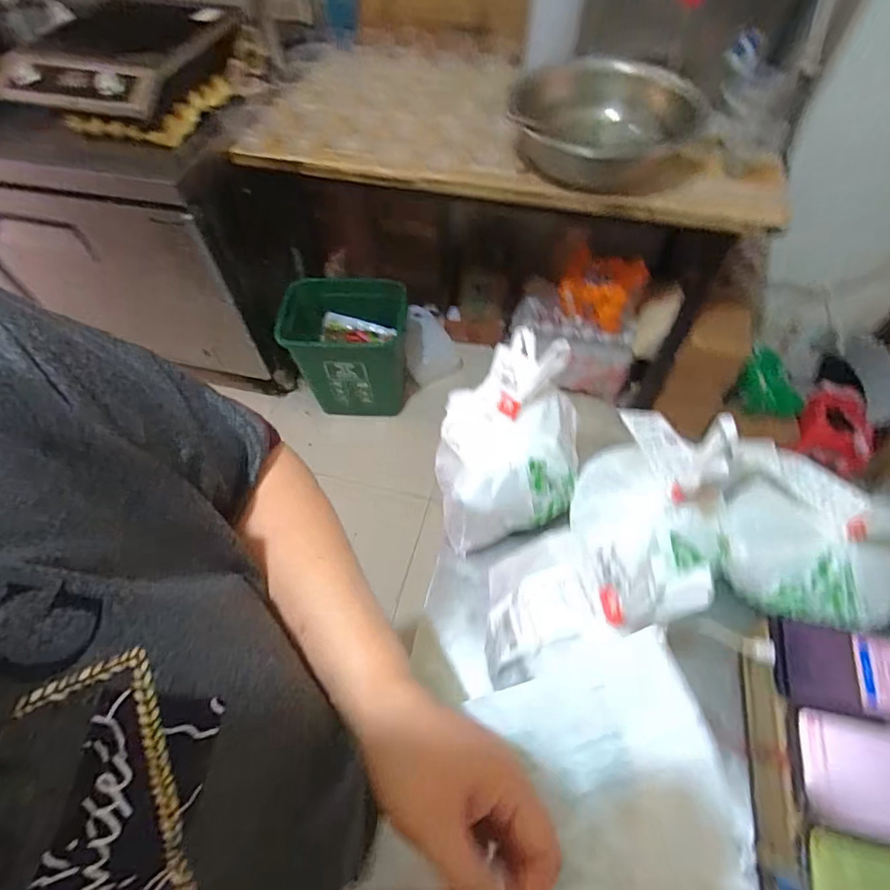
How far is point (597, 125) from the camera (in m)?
0.982
